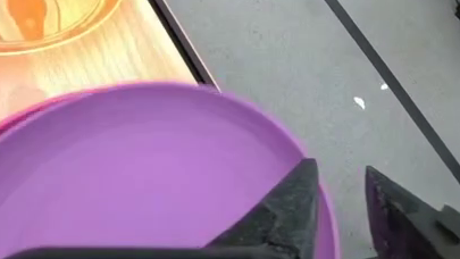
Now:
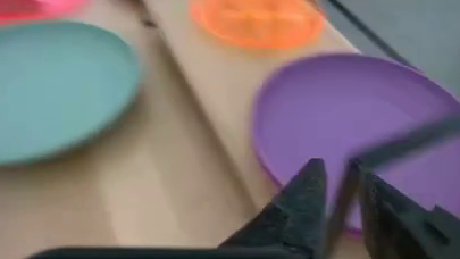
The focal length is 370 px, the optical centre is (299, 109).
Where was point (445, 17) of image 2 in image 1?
out of view
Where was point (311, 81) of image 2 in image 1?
[59, 143]
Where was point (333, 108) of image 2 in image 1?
[94, 192]
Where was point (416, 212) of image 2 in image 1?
on the gripper
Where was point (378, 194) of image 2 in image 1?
on the gripper
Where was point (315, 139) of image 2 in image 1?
out of view
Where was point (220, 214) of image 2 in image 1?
out of view
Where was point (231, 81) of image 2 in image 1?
out of view
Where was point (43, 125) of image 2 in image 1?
out of view
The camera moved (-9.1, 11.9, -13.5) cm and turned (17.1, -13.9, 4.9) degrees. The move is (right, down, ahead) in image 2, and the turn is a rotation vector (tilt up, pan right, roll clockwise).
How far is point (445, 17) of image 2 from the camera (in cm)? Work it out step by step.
Same point in image 1: out of view, so can't triangulate
Estimated depth ≈ 238.0 cm
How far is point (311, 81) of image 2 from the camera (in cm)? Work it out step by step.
Same point in image 1: (59, 143)
Lens distortion: small
With the camera's turn undone = (59, 143) rotated by (-17.1, 13.9, -4.9) degrees = (166, 267)
Disparity in y = 267 − 81 = 186 px
Pixels from centre = 267 − 109 = 158 px
Depth = (focal length × move down − pixels from centre × move ahead) / disparity = (370 × 11.9 − 158 × (-13.5)) / 186 = (4403 − (-2133)) / 186 = 6536 / 186 = 35.1 cm
